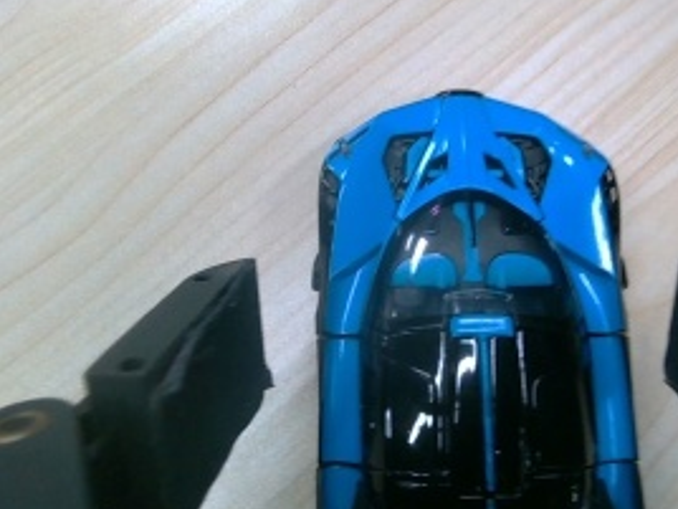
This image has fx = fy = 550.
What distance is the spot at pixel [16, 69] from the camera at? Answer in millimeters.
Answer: 170 millimeters
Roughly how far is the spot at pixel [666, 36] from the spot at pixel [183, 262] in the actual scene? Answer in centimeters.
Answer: 15.2 centimeters
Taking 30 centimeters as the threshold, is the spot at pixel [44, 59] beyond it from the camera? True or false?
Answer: False
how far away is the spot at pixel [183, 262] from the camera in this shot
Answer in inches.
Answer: 5.8 inches
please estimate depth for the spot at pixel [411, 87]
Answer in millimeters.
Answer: 155 millimeters
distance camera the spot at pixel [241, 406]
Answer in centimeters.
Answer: 8.6 centimeters
